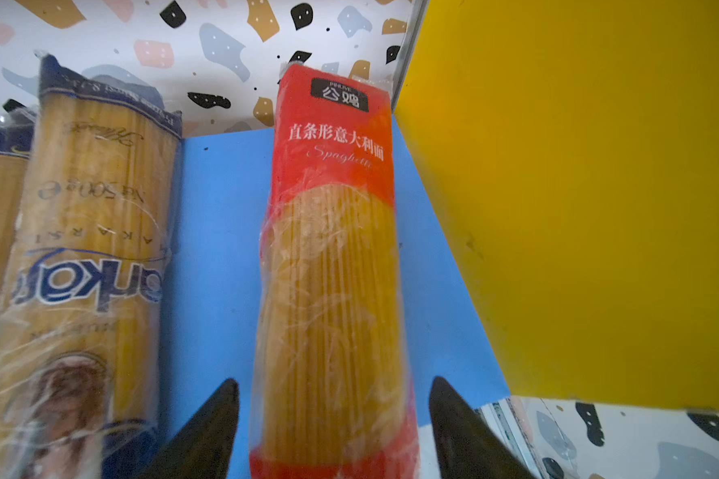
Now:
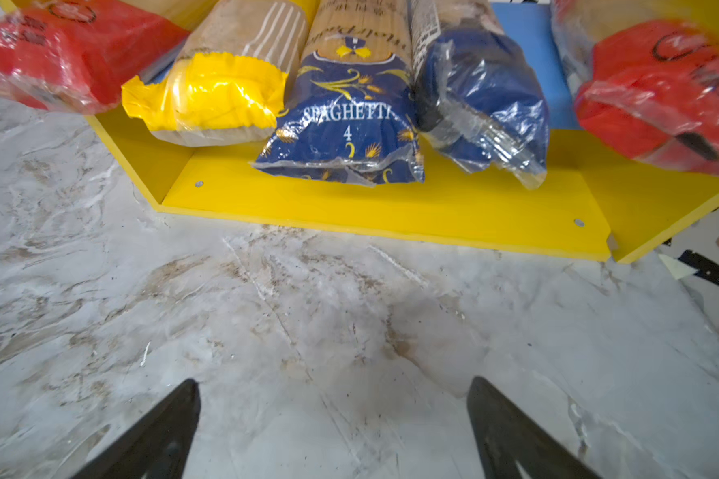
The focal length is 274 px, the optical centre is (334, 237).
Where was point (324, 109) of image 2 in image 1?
out of view
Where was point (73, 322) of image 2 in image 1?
out of view
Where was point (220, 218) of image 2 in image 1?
out of view
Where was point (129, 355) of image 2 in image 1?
out of view
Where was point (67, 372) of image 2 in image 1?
out of view
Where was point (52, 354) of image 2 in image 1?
out of view
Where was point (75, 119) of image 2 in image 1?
out of view
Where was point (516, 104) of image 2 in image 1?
out of view
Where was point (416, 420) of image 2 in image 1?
out of view
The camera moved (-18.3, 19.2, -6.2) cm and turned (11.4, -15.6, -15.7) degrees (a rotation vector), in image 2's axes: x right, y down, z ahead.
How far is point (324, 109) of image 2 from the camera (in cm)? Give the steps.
In image 1: out of view, so can't triangulate
Depth ≈ 12.0 cm
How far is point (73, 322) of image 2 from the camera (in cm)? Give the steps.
In image 1: out of view, so can't triangulate
Depth ≈ 24.6 cm
